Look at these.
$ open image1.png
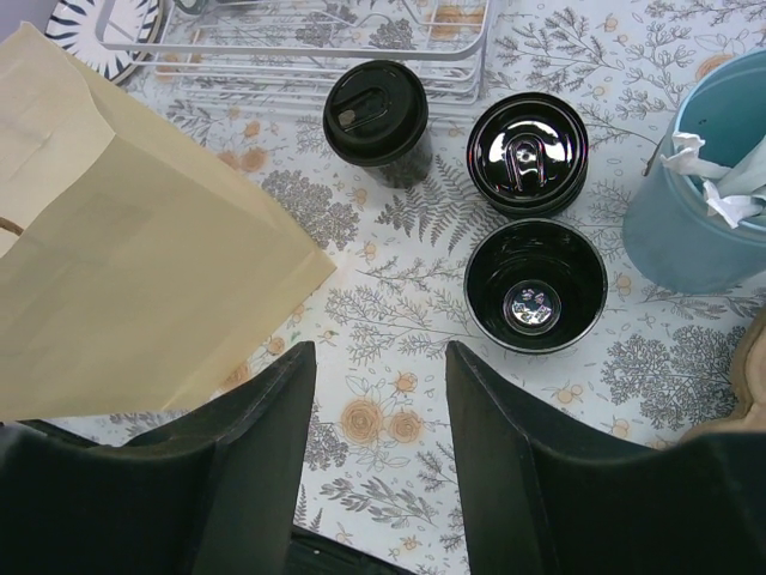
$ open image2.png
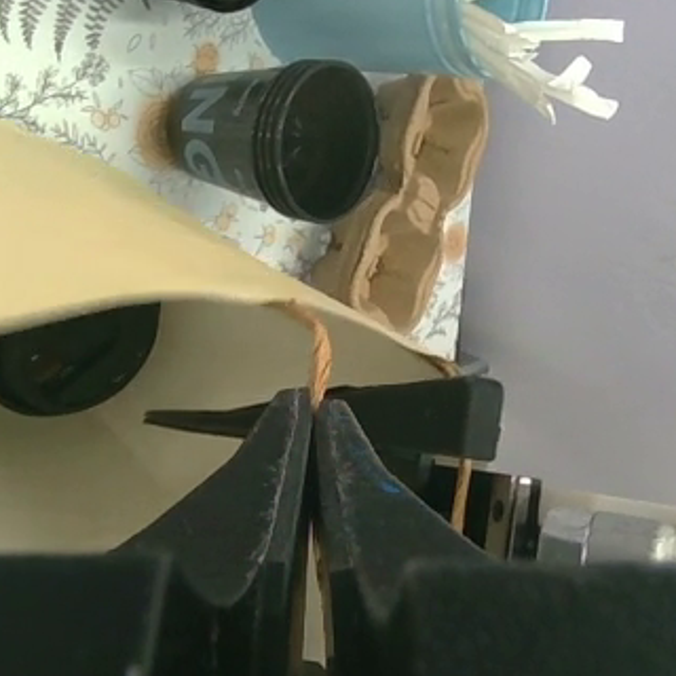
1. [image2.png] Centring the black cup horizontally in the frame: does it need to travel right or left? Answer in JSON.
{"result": "right"}
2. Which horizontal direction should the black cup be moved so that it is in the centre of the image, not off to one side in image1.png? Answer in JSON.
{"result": "left"}
